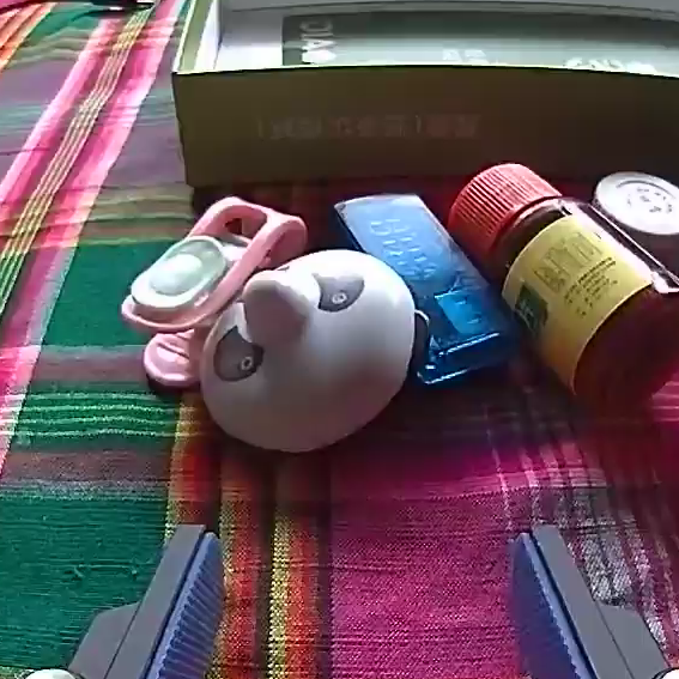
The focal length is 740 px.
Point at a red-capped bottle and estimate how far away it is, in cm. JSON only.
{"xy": [602, 313], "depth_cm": 13.2}
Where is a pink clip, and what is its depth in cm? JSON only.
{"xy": [270, 237], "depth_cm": 15.8}
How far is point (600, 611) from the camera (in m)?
0.089
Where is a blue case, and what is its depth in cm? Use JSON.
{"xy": [470, 328], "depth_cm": 14.5}
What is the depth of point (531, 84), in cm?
18.5
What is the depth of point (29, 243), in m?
0.190
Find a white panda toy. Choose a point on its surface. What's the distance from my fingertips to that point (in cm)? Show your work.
Where the fingertips would meet: at (363, 548), depth ≈ 13.1 cm
White panda toy: at (316, 345), depth ≈ 13.6 cm
Ahead = object depth − fingertip depth = 13.6 − 13.1 = 0.5 cm
Right of the fingertips ≈ -0.9 cm
Down from the fingertips ≈ -3.7 cm
Total distance = √(ahead² + right² + down²) = √(0.5² + (-0.9)² + (-3.7)²) = 3.8 cm
